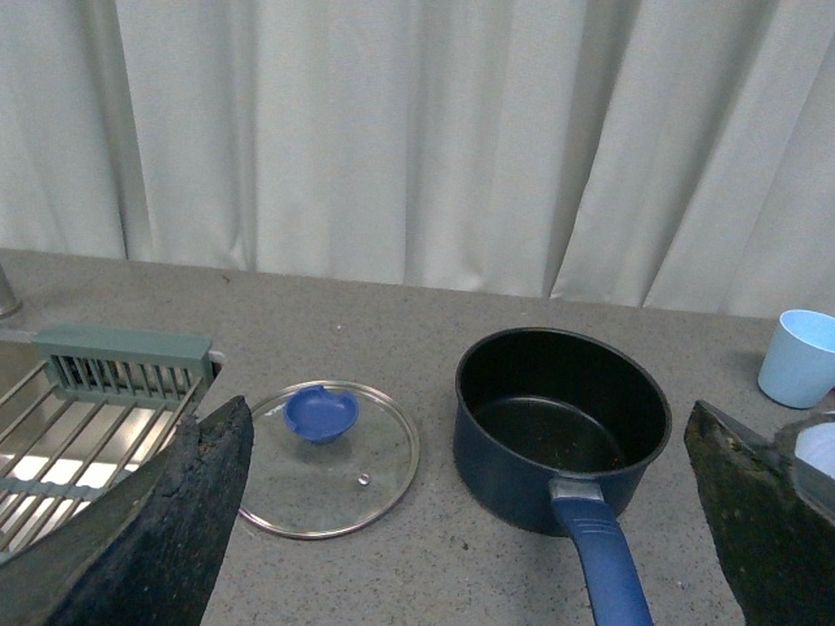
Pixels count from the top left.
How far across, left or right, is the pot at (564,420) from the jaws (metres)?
0.133 m right.
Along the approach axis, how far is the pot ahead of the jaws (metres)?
0.309 m.
